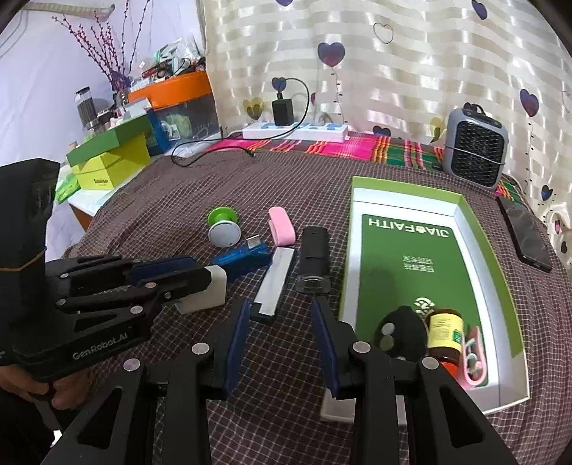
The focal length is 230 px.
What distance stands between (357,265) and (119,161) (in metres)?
0.57

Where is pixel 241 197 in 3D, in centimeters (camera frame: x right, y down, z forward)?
(-6.4, -5.0, 32.6)

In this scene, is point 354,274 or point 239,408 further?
point 354,274

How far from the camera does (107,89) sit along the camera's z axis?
2.347 ft

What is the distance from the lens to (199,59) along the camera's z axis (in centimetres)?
49.6

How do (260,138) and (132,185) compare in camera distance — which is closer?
(132,185)

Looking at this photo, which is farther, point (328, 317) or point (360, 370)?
point (328, 317)

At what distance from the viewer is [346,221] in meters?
0.26

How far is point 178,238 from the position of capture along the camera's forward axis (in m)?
0.26

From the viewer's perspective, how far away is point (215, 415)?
11.4cm

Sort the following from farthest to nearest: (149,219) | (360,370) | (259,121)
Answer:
(259,121), (149,219), (360,370)

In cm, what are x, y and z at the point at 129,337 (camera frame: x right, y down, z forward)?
(-7.8, 5.2, 8.8)

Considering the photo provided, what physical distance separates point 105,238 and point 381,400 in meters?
0.40

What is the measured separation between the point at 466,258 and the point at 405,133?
0.41 meters

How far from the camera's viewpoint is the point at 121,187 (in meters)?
0.43

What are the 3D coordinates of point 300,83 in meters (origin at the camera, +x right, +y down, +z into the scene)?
(0.041, -0.387, 0.517)

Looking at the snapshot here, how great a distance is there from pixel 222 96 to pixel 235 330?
660 millimetres

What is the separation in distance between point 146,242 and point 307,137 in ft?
1.31

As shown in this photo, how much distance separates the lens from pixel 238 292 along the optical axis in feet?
0.65

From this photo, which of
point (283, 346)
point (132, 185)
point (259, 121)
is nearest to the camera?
point (283, 346)

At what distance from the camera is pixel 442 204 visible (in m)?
0.24

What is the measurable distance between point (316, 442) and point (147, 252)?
0.870ft

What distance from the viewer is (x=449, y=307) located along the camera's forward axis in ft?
0.51
